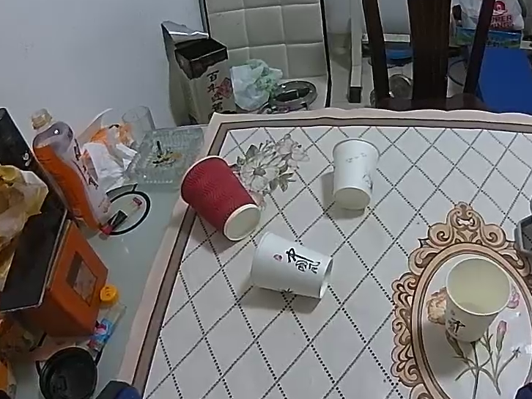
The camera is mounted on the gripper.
quick one: in the image, would the plain white cup at (353,174) go down or up to get to the white printed cup at (289,265)?
=> down
To get the red ribbed cup at (221,197) onto the white printed cup at (289,265), is the required image direction down or up?
=> down
Someone wants to drag the plain white cup at (353,174) to the red ribbed cup at (221,197). Do they drag it right or left in the picture?
=> left
